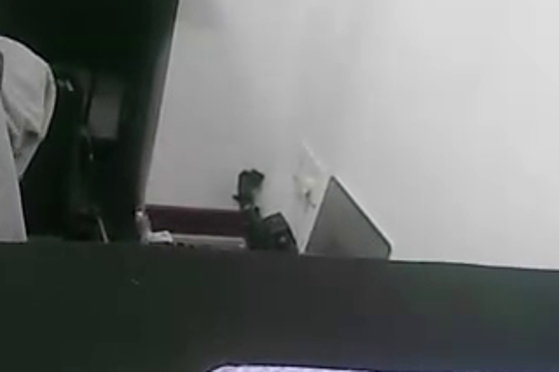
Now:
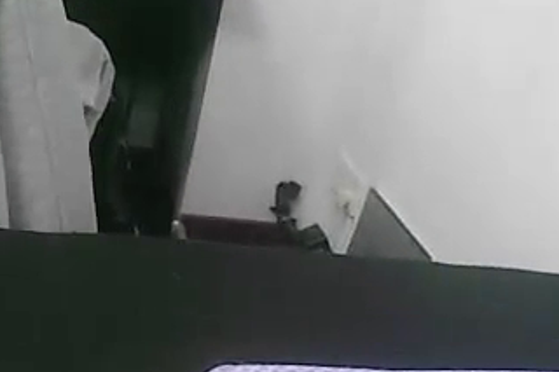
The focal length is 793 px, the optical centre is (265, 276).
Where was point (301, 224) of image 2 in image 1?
[264, 212]
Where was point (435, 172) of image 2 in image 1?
[392, 161]
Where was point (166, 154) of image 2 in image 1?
[128, 146]
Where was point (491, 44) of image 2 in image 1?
[443, 35]
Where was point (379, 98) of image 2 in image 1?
[337, 88]
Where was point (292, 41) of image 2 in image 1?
[251, 31]
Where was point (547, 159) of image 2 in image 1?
[498, 149]
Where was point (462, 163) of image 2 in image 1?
[417, 152]
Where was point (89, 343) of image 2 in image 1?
[49, 349]
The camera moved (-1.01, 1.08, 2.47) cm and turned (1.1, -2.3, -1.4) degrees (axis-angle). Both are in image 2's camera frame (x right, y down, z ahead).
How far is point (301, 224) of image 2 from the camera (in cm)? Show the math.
Match in image 1: (264, 212)
Lens distortion: small
With the camera's turn undone = (264, 212) rotated by (-1.1, 2.3, 1.4) degrees = (297, 228)
Parallax in x = 297 - 301 = -4 px, too small to triangulate
Depth by eye ≈ 210.1 cm
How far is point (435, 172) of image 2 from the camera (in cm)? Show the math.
Match in image 1: (392, 161)
Lens distortion: small
With the camera's turn undone = (392, 161) rotated by (-1.1, 2.3, 1.4) degrees = (427, 179)
Parallax in x = 427 - 435 = -8 px, too small to triangulate
Depth by eye ≈ 150.1 cm
